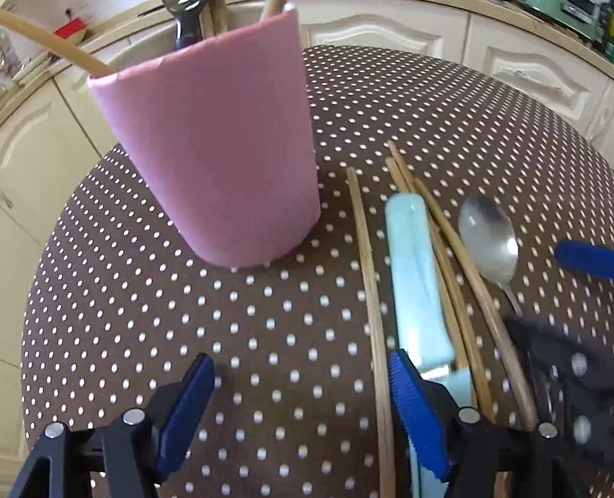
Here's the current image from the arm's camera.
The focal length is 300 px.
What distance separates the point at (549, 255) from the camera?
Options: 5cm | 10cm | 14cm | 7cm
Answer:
14cm
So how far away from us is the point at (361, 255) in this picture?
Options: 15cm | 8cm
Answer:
15cm
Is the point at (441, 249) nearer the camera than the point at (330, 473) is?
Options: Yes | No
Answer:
No
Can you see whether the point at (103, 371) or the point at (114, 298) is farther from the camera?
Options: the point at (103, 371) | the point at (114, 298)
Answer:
the point at (114, 298)
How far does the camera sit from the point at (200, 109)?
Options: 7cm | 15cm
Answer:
7cm
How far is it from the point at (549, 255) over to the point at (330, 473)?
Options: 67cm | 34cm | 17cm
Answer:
17cm
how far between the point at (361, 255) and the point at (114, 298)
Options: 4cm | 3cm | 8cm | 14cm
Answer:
14cm
